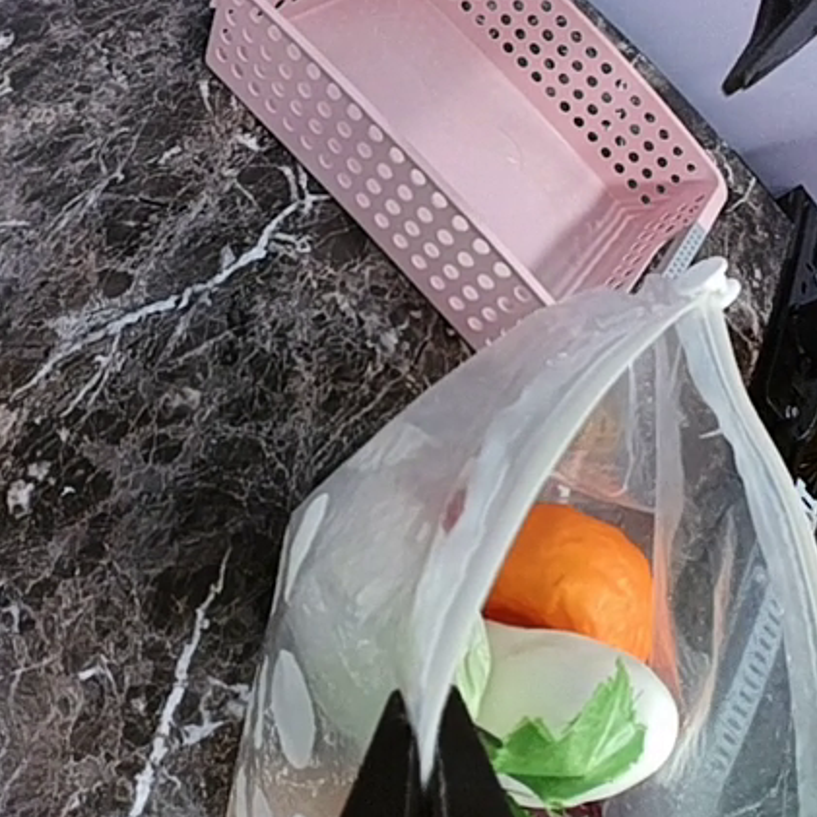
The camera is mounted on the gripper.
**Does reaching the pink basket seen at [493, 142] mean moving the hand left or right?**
I'm going with right.

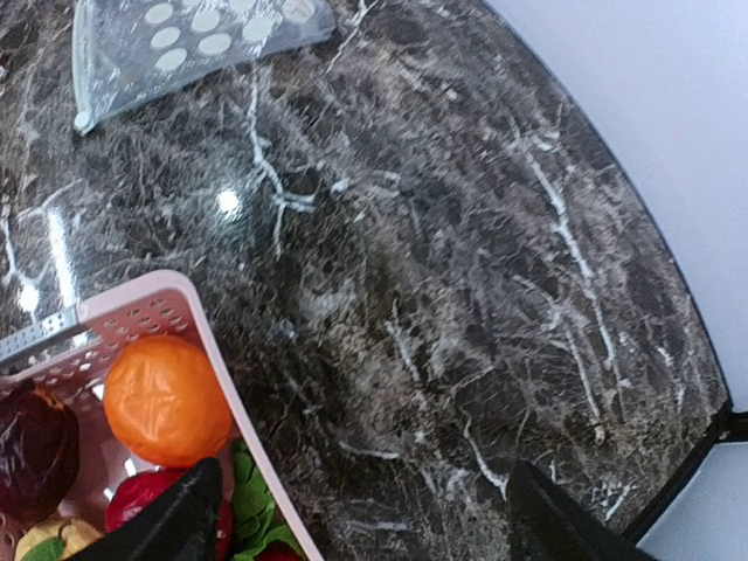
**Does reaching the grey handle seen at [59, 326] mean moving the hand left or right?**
I'm going with left.

